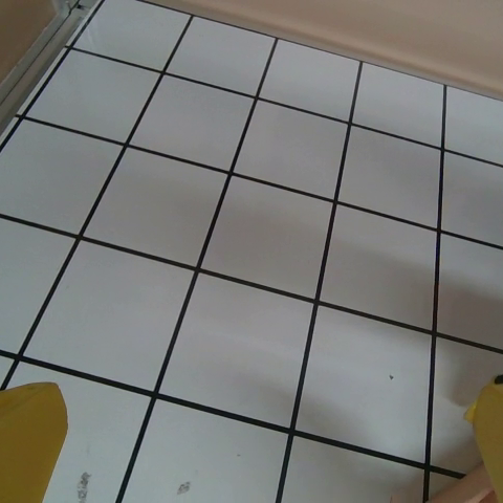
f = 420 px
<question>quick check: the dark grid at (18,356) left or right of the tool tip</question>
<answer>Left</answer>
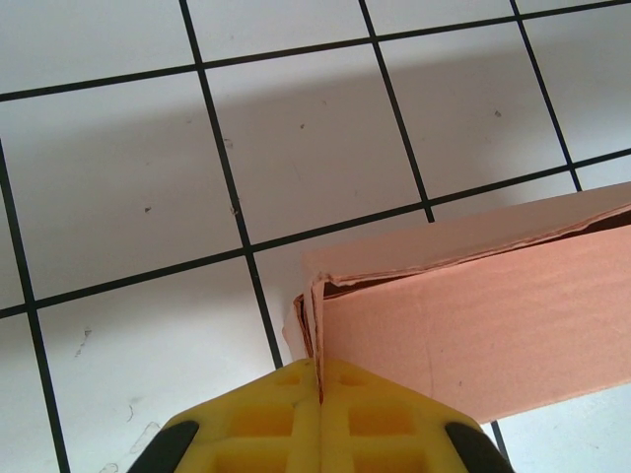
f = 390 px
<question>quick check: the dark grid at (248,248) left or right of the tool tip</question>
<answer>Left</answer>
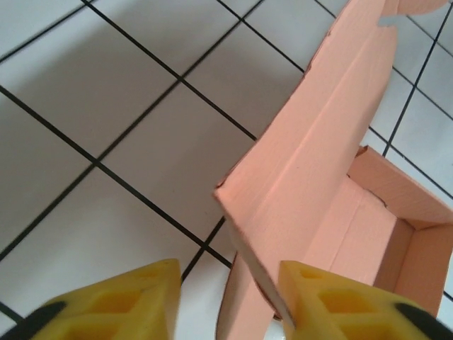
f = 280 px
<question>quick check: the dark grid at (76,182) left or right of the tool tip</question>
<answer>Left</answer>
